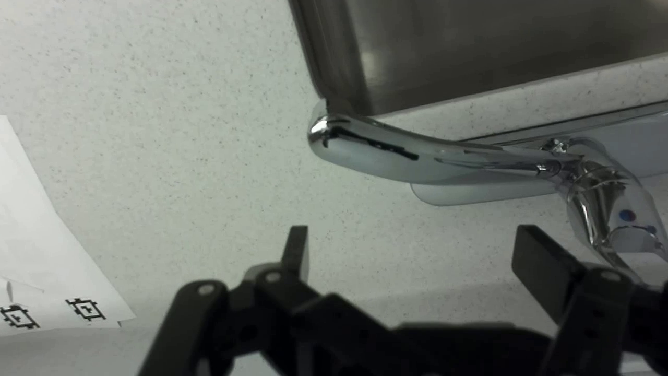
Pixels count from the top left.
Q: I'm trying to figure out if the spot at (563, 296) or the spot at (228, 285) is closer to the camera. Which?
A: The spot at (563, 296) is nearer.
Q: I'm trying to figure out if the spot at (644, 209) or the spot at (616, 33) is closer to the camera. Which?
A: The spot at (644, 209) is nearer.
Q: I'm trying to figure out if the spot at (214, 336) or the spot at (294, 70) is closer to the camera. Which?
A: The spot at (214, 336) is nearer.
